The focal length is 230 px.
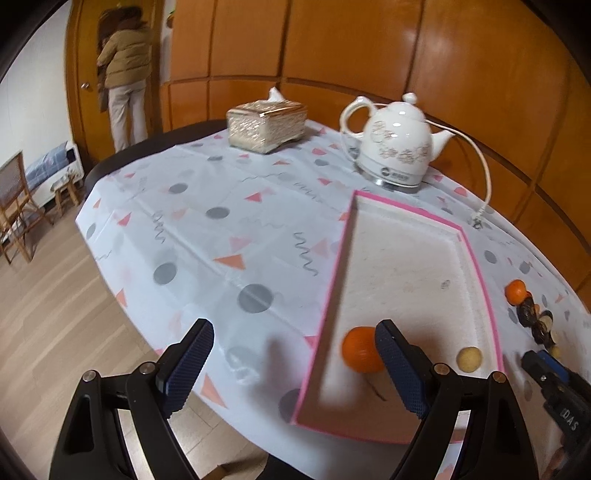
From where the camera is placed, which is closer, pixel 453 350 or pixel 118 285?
pixel 453 350

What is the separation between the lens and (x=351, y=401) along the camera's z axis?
138 millimetres

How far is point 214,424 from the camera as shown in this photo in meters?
0.510

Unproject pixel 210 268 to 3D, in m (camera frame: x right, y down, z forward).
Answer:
(-0.082, 0.011, 0.213)

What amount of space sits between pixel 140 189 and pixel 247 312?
294 millimetres

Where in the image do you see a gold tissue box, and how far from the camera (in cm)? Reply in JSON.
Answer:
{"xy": [266, 124], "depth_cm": 39.3}

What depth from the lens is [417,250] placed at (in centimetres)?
26.9

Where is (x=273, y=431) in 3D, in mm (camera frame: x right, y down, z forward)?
(-14, 123, 125)

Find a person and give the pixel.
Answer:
(124, 70)

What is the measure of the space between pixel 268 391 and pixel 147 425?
0.118m

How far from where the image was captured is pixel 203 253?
226mm

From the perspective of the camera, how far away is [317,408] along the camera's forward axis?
5.26 inches

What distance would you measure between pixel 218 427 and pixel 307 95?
100.0cm

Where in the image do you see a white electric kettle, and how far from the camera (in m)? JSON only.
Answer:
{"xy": [397, 148], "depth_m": 0.336}

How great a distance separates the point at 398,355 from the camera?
0.272 ft

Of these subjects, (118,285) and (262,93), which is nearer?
(118,285)

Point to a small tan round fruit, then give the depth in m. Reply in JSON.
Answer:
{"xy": [469, 358], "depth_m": 0.144}

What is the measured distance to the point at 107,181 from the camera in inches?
12.50

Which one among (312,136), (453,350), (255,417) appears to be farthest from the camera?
(312,136)

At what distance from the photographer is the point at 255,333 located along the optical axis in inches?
6.79

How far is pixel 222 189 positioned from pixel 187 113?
2.878 feet

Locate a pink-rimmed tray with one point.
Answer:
(477, 259)
